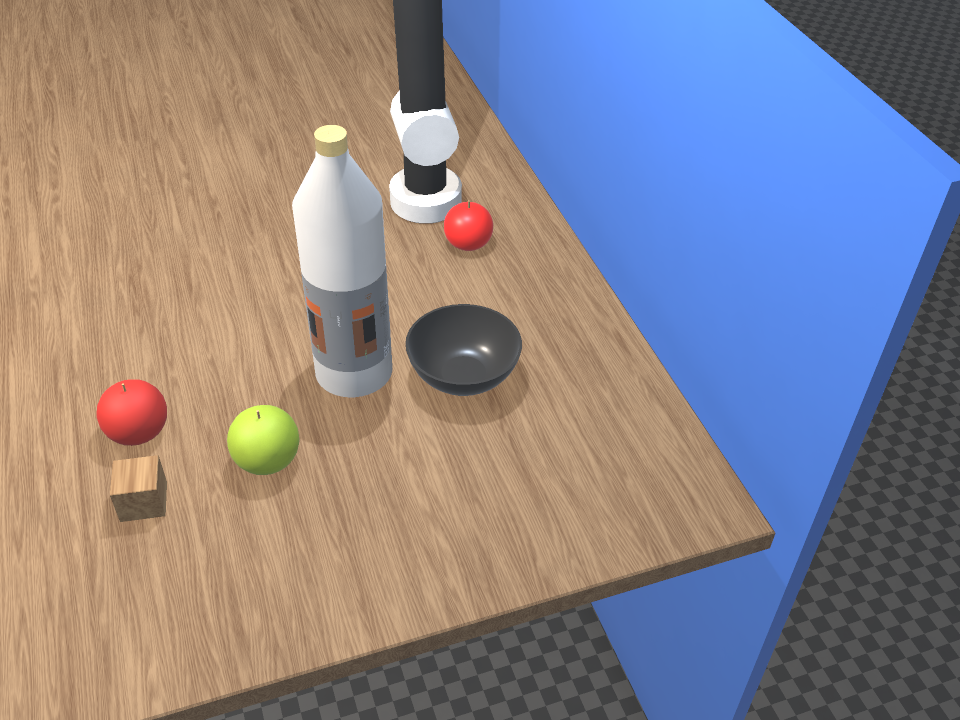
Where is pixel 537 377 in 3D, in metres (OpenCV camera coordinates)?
(0.066, 0.020, 1.163)

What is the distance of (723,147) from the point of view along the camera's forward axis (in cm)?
101.0

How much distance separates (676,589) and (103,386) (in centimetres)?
78.0

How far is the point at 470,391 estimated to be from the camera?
1099 mm

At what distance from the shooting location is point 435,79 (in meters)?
1.24

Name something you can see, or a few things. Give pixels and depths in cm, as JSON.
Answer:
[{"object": "bowl", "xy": [463, 348], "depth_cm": 118.6}, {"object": "cube", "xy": [138, 488], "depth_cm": 98.6}]

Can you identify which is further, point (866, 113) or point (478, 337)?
point (478, 337)

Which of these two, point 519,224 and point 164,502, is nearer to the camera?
point 164,502

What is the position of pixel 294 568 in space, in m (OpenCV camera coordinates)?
(-0.177, 0.199, 0.976)

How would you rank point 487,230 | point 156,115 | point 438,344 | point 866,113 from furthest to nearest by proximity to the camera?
point 156,115 → point 487,230 → point 438,344 → point 866,113

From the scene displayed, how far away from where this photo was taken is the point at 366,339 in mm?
1083

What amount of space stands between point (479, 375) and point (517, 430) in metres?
0.09

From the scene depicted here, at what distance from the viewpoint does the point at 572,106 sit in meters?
1.35

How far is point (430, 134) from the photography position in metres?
1.27

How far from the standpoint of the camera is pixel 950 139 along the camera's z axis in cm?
283.6

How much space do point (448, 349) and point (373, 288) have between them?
0.551ft

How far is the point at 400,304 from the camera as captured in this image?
1.25 metres

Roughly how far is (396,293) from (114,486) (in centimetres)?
42.5
